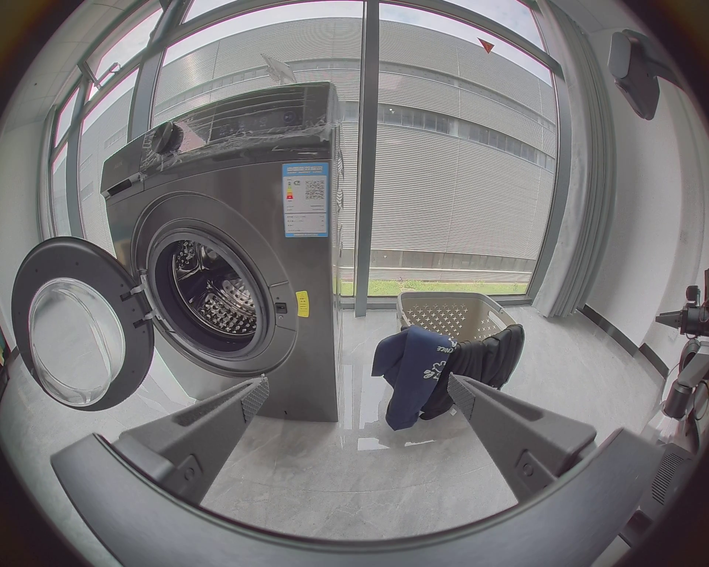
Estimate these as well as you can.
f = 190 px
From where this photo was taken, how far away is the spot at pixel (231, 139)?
208 millimetres.
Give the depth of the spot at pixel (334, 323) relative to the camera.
368 millimetres.
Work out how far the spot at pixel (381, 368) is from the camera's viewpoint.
527 millimetres.
